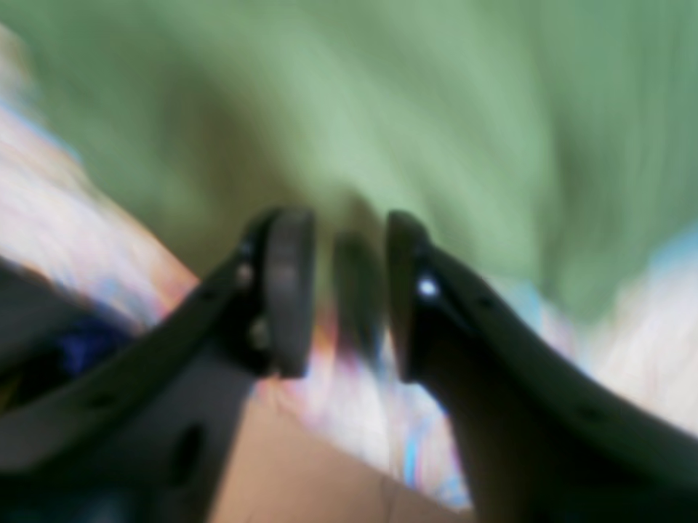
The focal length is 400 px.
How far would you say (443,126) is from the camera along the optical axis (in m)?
0.156

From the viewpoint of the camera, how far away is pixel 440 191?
0.162 meters

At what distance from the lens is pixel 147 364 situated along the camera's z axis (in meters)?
0.065

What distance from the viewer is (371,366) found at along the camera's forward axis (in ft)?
0.596

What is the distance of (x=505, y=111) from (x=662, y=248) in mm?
82

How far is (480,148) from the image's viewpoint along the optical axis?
0.156 m

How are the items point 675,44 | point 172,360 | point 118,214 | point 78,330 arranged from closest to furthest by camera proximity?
1. point 172,360
2. point 675,44
3. point 118,214
4. point 78,330

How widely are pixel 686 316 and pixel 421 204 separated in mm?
117

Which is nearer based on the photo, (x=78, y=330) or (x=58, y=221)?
(x=58, y=221)

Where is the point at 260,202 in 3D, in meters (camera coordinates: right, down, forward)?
(-0.038, -0.025, 0.171)

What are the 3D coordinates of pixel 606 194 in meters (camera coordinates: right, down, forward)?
(0.099, -0.026, 0.155)

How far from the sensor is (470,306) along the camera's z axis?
0.259 feet

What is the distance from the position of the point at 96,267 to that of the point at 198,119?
0.087 meters

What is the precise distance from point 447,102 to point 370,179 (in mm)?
41

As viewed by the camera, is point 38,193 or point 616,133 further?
point 38,193

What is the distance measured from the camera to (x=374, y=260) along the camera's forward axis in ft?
0.559

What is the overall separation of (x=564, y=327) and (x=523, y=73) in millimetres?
103

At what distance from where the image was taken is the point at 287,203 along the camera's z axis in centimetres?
16.9

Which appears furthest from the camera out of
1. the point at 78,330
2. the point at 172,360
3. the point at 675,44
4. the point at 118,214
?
the point at 78,330

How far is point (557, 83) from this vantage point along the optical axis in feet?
0.480

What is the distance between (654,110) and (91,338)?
470 mm

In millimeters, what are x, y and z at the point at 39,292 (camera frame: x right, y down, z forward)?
(-267, 27, 337)

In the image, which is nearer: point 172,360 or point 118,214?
point 172,360
